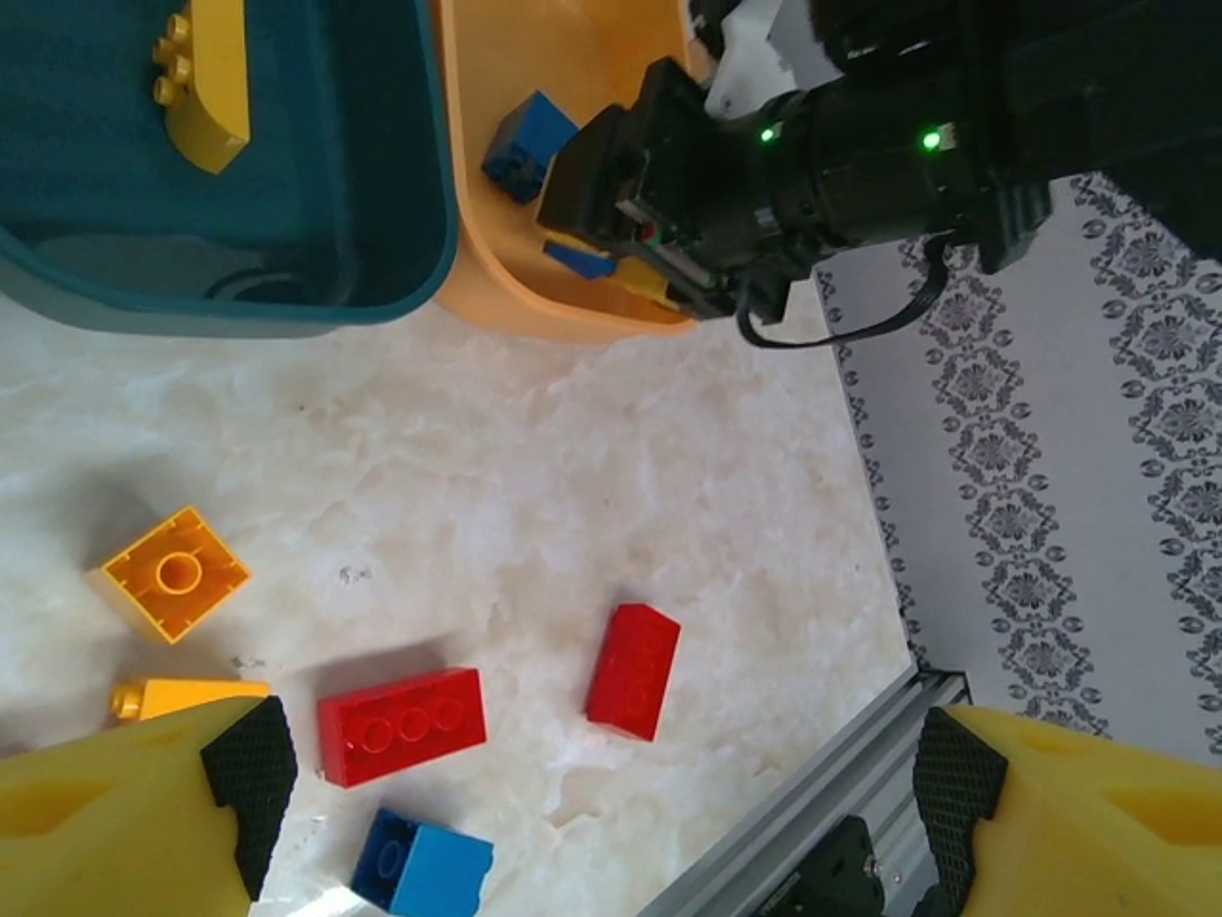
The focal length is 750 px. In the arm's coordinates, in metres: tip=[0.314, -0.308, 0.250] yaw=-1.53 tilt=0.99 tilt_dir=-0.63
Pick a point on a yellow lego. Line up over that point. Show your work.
Yellow lego: pixel (203, 79)
Going straight down, the gripper lands at: (164, 688)
Offset right in the picture ~ -0.021 m (measured parallel to the ground, though from here the point appears right of the landing spot)
Offset up in the picture ~ 0.211 m
Picture right, in the arm's axes = (cos(yaw), sin(yaw)) = (cos(-1.53), sin(-1.53)) = (0.041, -0.999)
Picture up, in the arm's axes = (-sin(yaw), cos(yaw)) = (0.999, 0.041)
Move = offset right * picture right + offset up * picture up = -0.021 * (0.041, -0.999) + 0.211 * (0.999, 0.041) = (0.210, 0.030) m
New position = tip + move = (0.314, -0.308) + (0.210, 0.030) = (0.524, -0.278) m
Distance to move = sqrt(0.210**2 + 0.030**2) = 0.212 m
Lined up before the move (within 0.02 m)? 0.212 >= 0.02, so no
